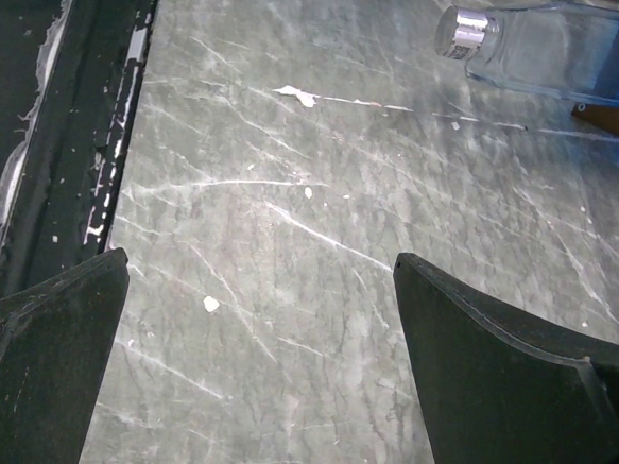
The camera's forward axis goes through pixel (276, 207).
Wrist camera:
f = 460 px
**Give the bottle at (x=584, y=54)'s location relative to the fingertip point as (x, y, z) in cm; axes follow the camera with x right, y up, z forward.**
(21.9, 12.4, 16.6)

